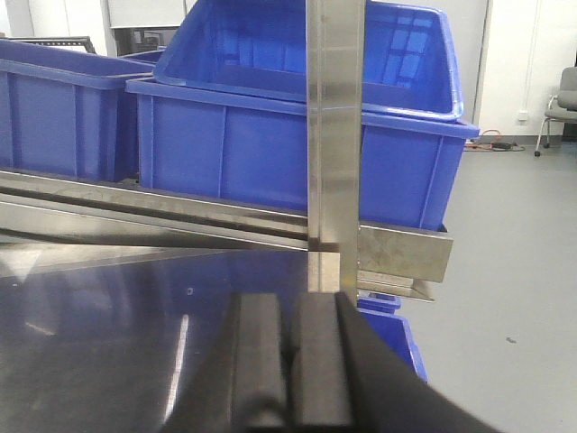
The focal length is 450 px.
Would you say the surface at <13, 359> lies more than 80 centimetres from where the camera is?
No.
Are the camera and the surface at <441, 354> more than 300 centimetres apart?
No.
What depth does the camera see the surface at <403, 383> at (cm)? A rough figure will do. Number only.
8
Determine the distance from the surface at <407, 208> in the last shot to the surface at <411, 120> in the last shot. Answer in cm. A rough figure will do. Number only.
12
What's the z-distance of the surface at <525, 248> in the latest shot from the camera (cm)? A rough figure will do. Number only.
218
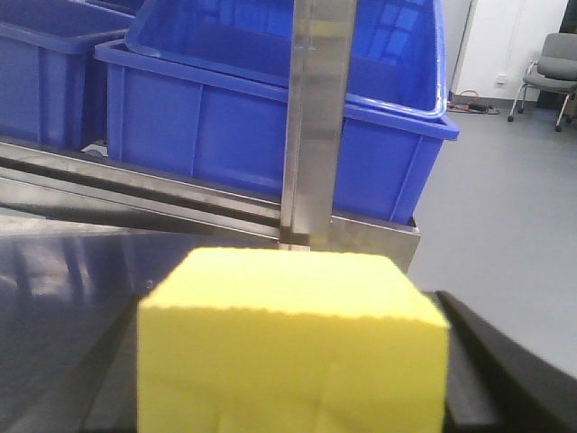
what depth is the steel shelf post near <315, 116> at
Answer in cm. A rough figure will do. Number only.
50
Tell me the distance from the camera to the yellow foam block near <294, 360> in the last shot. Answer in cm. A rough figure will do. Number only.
7
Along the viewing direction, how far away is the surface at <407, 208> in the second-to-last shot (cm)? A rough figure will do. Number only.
60
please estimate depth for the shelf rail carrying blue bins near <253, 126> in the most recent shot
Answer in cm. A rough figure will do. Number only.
58
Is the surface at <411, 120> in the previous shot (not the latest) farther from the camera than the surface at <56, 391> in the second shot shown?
Yes.
